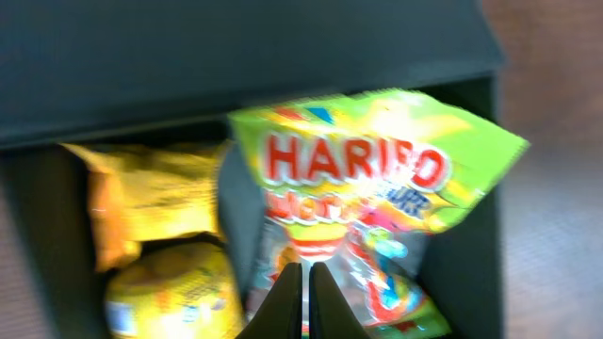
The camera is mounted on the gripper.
Input: How far off is the point at 172,229 from whoever took this picture in cm? Just the number.
Output: 13.9
Input: Which object has the greater depth, the point at 183,298 or the point at 286,239?
Output: point at 286,239
Input: farther from camera: the point at 338,14 than the point at 560,324? (yes/no)
Output: no
